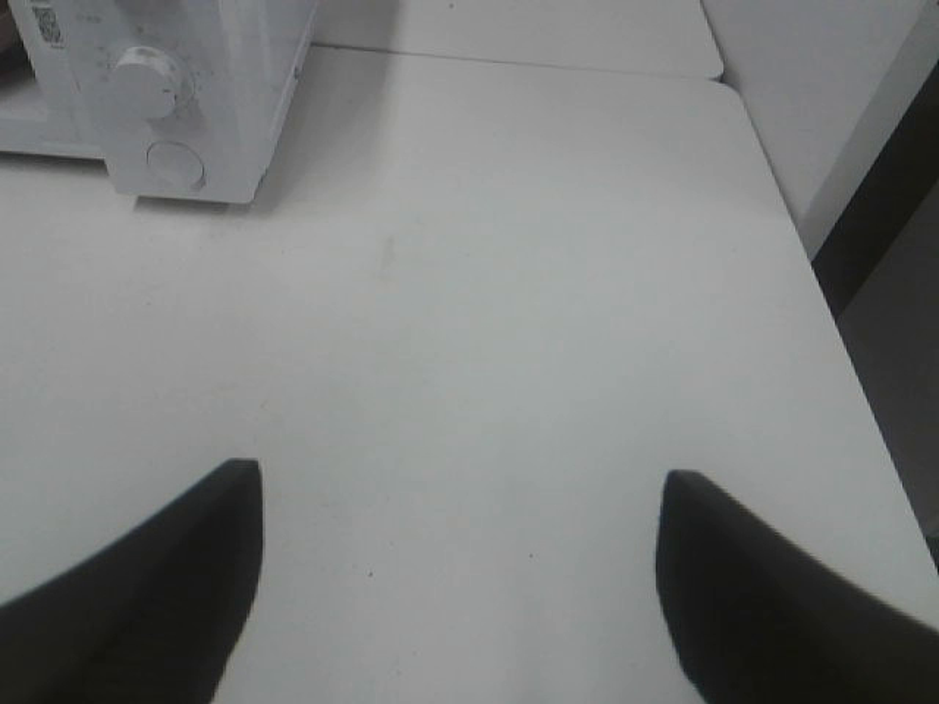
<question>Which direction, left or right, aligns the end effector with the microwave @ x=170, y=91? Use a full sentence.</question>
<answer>Measured against the claw, the microwave @ x=170, y=91 lies left.</answer>
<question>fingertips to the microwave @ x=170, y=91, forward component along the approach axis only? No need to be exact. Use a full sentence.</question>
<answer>The gripper's remaining advance to be level with the microwave @ x=170, y=91 is 35 cm.</answer>
